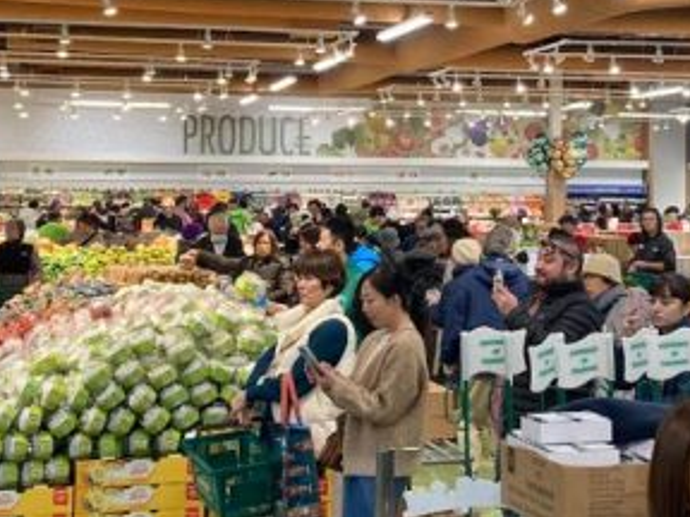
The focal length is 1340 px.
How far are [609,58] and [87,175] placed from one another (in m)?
12.3

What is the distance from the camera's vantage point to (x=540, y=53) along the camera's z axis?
62.2 feet

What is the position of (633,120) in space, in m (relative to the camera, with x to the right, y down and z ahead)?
(6.60, -3.15, 30.45)

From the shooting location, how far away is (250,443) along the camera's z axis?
607 centimetres

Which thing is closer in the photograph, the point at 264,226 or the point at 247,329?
the point at 247,329

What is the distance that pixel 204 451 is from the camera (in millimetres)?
5992

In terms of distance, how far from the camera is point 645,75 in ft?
69.7

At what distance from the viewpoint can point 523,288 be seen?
1024 centimetres

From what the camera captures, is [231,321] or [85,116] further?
[85,116]

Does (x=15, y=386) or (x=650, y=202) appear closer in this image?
(x=15, y=386)

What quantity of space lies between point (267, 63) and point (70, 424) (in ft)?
56.5

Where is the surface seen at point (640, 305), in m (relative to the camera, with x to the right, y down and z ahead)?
(1.67, 0.26, 7.48)

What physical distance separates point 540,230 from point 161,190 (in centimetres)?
1067

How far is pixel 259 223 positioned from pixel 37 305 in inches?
441

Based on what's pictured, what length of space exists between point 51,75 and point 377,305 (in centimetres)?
2182

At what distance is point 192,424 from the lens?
6.51 metres

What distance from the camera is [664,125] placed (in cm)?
3167

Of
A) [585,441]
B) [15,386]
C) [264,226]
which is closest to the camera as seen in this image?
[585,441]

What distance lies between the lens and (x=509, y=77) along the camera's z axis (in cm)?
2469

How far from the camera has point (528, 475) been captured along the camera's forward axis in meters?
3.53

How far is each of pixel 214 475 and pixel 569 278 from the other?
2497mm

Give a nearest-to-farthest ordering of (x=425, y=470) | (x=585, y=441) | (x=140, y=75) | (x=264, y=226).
1. (x=585, y=441)
2. (x=425, y=470)
3. (x=264, y=226)
4. (x=140, y=75)

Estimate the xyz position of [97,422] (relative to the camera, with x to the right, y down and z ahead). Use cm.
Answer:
(-116, 77, 637)
